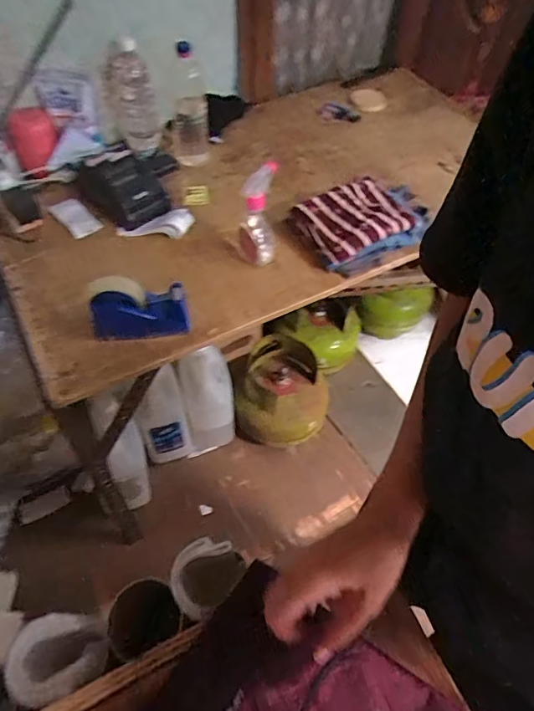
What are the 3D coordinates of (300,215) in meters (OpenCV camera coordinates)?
(0.067, -0.277, 0.958)

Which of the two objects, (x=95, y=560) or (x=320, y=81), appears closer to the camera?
(x=95, y=560)

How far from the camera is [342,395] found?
1.46 meters

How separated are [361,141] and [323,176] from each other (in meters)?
0.18

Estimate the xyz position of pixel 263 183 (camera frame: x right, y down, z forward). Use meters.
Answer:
(-0.007, -0.298, 0.842)

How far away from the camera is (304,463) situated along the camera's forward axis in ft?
4.40

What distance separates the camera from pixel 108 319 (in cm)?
81.2

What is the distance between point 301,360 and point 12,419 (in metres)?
0.71

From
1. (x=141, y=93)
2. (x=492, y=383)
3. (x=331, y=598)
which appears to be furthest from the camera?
(x=141, y=93)

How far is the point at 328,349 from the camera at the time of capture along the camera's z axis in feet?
4.51

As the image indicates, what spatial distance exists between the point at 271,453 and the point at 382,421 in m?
0.35

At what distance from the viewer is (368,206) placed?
38.18 inches

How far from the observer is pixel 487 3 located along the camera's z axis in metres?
1.54

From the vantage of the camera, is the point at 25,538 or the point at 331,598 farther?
the point at 25,538

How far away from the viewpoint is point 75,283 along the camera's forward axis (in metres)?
0.92

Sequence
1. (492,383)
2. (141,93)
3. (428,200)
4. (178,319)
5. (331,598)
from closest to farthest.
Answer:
1. (492,383)
2. (331,598)
3. (178,319)
4. (428,200)
5. (141,93)

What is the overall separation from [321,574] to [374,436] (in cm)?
107.1

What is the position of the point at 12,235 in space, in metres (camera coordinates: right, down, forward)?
(-0.524, -0.247, 0.998)

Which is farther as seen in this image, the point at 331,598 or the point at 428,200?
the point at 428,200

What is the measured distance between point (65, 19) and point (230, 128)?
1.489 ft

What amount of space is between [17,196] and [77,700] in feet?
3.29

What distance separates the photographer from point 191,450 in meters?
1.36

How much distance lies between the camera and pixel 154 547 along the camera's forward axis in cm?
122.1
